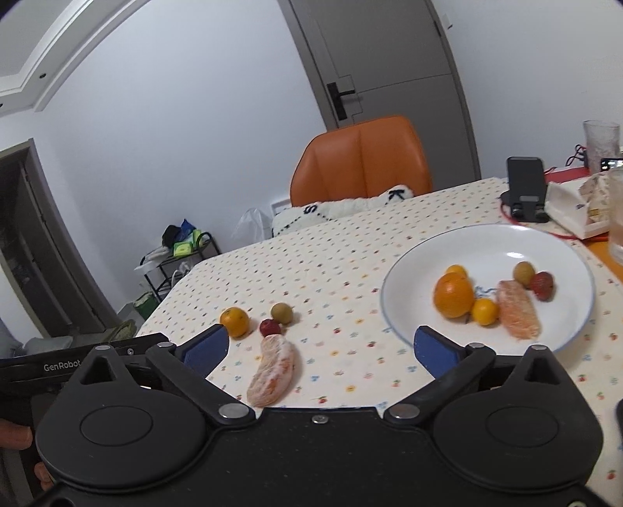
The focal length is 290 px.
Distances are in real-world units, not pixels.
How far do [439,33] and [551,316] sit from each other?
1809 mm

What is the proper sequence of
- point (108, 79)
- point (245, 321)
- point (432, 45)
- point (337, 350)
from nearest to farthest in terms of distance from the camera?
1. point (337, 350)
2. point (245, 321)
3. point (432, 45)
4. point (108, 79)

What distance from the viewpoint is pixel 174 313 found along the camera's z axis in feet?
1.53

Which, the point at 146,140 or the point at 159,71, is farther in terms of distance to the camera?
the point at 146,140

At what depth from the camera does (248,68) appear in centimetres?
145.6

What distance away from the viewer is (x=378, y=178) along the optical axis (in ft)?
2.75

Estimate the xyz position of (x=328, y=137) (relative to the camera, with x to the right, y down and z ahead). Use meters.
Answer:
(0.025, -0.396, 0.909)

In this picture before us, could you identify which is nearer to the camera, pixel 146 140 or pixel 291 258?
pixel 291 258

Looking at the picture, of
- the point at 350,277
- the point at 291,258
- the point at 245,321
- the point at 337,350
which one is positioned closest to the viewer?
the point at 337,350

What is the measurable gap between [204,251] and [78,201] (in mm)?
1467

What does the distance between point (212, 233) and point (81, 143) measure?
4.847 ft

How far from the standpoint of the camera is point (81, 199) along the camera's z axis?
1912 millimetres

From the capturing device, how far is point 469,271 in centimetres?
29.0

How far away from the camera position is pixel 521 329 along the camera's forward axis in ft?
0.62

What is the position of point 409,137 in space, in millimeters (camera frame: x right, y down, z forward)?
(237, -322, 710)

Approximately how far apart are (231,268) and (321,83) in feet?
4.57

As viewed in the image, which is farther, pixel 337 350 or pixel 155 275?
pixel 155 275

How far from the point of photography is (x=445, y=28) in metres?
1.19

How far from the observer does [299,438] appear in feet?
0.16

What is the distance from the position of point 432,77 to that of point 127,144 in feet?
6.99

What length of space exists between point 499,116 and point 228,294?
1431 mm

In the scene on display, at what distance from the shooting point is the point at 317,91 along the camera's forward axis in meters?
1.50

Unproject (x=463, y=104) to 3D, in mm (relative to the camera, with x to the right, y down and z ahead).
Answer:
(863, -921, 1433)
